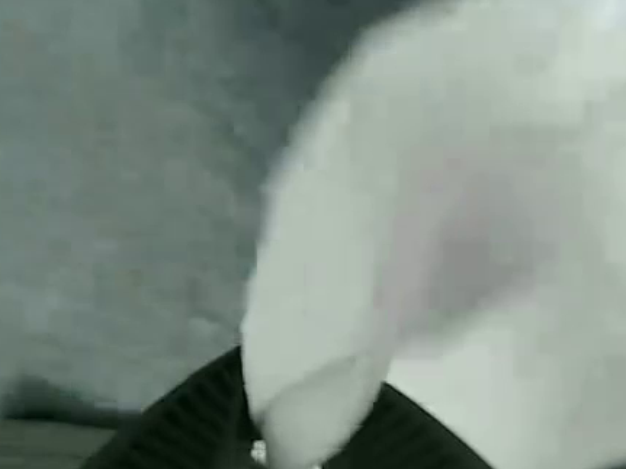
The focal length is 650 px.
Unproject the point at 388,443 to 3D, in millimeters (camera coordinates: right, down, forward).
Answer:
(12, 32, 100)

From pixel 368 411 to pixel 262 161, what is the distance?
12.9 centimetres

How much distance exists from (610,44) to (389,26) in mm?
66

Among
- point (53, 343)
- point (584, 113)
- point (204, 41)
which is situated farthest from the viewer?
point (53, 343)

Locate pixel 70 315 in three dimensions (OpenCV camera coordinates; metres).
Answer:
(-0.090, 0.030, 0.245)

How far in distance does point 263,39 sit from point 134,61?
1.79 inches

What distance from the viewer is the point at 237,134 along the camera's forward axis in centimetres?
22.4

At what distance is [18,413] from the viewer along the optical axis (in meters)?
0.255

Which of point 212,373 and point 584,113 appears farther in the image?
point 584,113

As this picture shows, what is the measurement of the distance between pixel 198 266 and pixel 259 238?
0.98 inches

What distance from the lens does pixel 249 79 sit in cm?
22.0

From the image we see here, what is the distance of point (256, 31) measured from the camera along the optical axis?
0.217 metres

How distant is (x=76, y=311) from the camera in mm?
245

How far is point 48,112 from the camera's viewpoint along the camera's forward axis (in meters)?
0.233

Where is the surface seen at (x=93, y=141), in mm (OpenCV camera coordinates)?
(-77, -33, 232)

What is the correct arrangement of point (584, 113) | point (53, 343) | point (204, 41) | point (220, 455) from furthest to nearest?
point (53, 343) → point (204, 41) → point (584, 113) → point (220, 455)

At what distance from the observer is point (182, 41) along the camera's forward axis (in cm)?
22.1

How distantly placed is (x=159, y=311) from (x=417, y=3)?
0.453 ft

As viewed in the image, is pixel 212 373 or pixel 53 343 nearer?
pixel 212 373

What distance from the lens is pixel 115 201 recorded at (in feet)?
0.772

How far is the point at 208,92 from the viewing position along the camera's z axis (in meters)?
0.223

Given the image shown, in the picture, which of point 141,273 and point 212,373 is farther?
point 141,273

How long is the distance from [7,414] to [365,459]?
205mm
